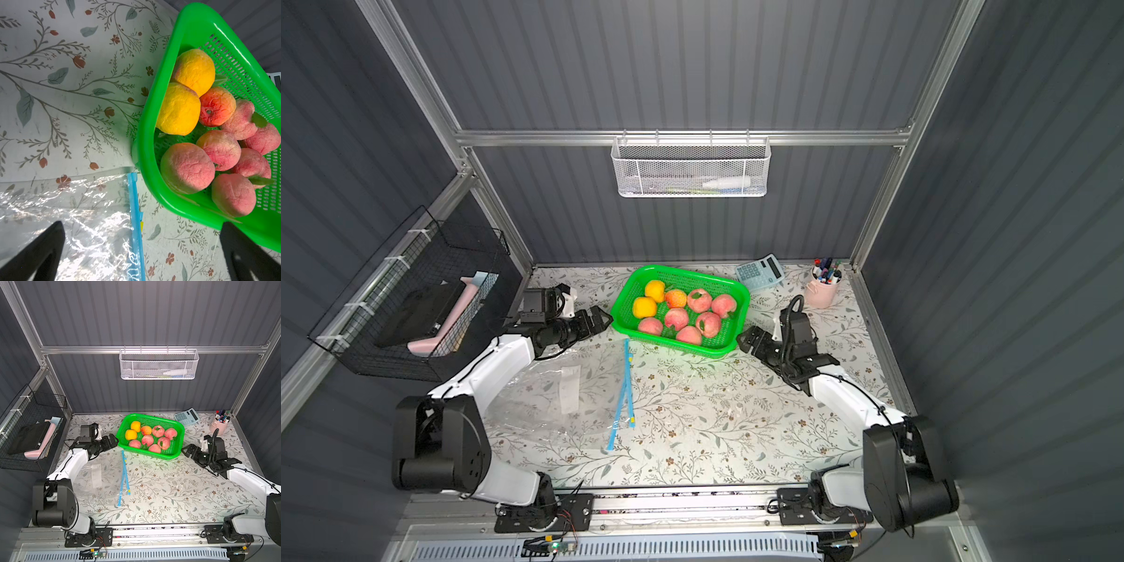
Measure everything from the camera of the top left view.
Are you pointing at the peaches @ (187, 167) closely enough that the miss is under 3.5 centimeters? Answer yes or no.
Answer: no
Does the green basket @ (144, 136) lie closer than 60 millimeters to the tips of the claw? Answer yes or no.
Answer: no
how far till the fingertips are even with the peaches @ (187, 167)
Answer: roughly 105 millimeters
